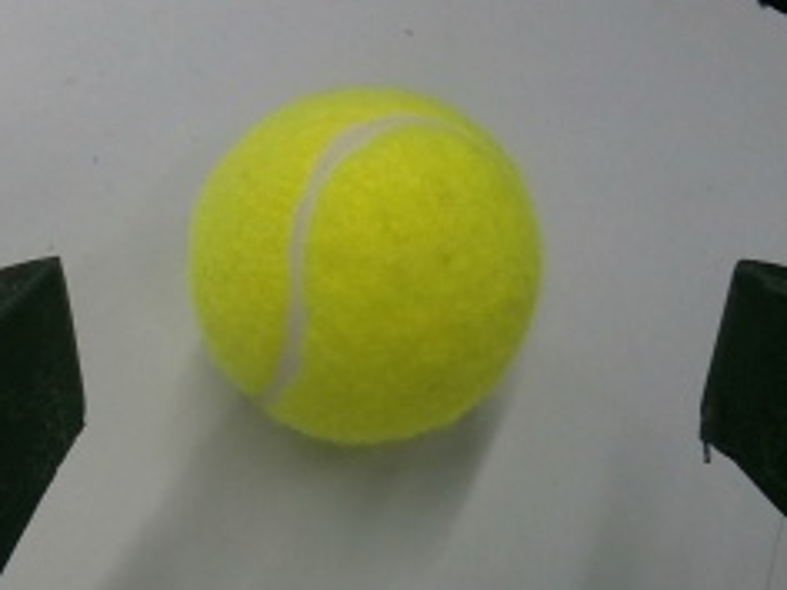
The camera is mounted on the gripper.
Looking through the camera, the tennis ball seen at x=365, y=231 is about 10.9 cm away.
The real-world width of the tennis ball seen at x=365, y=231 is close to 6.0 cm.
